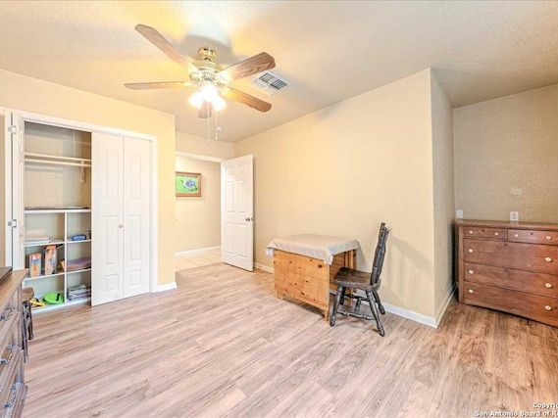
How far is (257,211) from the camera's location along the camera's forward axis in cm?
445

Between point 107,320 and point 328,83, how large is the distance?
348 cm

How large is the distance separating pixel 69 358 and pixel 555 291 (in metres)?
4.31

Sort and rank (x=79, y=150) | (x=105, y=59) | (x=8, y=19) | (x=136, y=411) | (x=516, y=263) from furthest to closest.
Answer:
(x=79, y=150) → (x=516, y=263) → (x=105, y=59) → (x=8, y=19) → (x=136, y=411)

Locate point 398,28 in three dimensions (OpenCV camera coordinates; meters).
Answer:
(0.89, -1.35, 1.77)

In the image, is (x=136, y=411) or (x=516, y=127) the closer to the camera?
(x=136, y=411)

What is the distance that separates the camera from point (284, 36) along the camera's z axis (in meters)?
1.83

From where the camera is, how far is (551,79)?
250cm

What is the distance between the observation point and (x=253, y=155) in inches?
175

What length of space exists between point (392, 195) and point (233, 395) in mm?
2344

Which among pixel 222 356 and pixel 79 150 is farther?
pixel 79 150

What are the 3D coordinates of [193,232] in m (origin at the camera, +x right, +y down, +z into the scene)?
(-2.12, 0.58, 5.72)

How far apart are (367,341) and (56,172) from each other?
4.01 meters

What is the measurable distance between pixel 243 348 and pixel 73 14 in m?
2.80

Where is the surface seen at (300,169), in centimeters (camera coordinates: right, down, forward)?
(32, -61, 362)

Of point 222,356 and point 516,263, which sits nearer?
point 222,356

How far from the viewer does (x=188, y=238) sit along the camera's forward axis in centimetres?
563

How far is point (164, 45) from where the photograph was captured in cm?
146

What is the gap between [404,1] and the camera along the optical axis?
5.00 ft

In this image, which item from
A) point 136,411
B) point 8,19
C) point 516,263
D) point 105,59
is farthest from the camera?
point 516,263

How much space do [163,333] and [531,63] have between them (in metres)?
4.26

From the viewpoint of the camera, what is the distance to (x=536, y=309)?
234 centimetres

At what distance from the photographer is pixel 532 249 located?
93.9 inches
